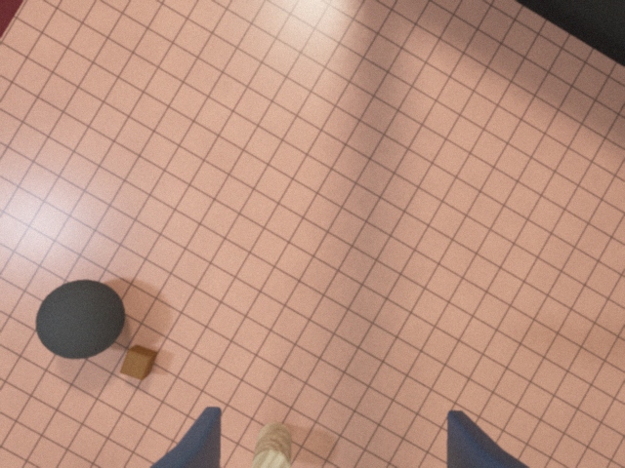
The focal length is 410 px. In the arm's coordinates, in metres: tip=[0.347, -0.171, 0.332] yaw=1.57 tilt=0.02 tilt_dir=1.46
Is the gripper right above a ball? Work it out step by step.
Ball: at (80, 319)
Spot straight below the gripper: (310, 307)
Gap right in the image ≈ -0.182 m
Gap up in the image ≈ 0.000 m
Image right, in the arm's axes = (cos(yaw), sin(yaw)) = (cos(1.57), sin(1.57)) = (0.001, 1.000)
Image up, in the arm's axes = (-sin(yaw), cos(yaw)) = (-1.000, 0.001)
Move = gap right × image right + gap up × image up = -0.182 × (0.001, 1.000) + 0.000 × (-1.000, 0.001) = (0.000, -0.182) m
New position = tip + move = (0.347, -0.171) + (0.000, -0.182) = (0.347, -0.353) m
Length of the move = √(0.000² + (-0.182)²) = 0.182 m
Lined up (within 0.02 m)? 0.182 ≥ 0.02, so no
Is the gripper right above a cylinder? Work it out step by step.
Cylinder: at (272, 447)
Spot straight below the gripper: (310, 307)
Gap right in the image ≈ -0.031 m
Gap up in the image ≈ -0.108 m
Image right, in the arm's axes = (cos(yaw), sin(yaw)) = (cos(1.57), sin(1.57)) = (0.001, 1.000)
Image up, in the arm's axes = (-sin(yaw), cos(yaw)) = (-1.000, 0.001)
Move = gap right × image right + gap up × image up = -0.031 × (0.001, 1.000) + (-0.108) × (-1.000, 0.001) = (0.108, -0.031) m
New position = tip + move = (0.347, -0.171) + (0.108, -0.031) = (0.455, -0.202) m
Length of the move = √(0.108² + (-0.031)²) = 0.112 m
Lined up (within 0.02 m)? 0.112 ≥ 0.02, so no
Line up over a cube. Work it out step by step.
Cube: at (139, 362)
Spot straight below the gripper: (310, 307)
Gap right in the image ≈ -0.152 m
Gap up in the image ≈ -0.046 m
Image right, in the arm's axes = (cos(yaw), sin(yaw)) = (cos(1.57), sin(1.57)) = (0.001, 1.000)
Image up, in the arm's axes = (-sin(yaw), cos(yaw)) = (-1.000, 0.001)
Move = gap right × image right + gap up × image up = -0.152 × (0.001, 1.000) + (-0.046) × (-1.000, 0.001) = (0.046, -0.152) m
New position = tip + move = (0.347, -0.171) + (0.046, -0.152) = (0.393, -0.323) m
Length of the move = √(0.046² + (-0.152)²) = 0.159 m
Lined up before the move (within 0.02 m)? 0.159 ≥ 0.02, so no
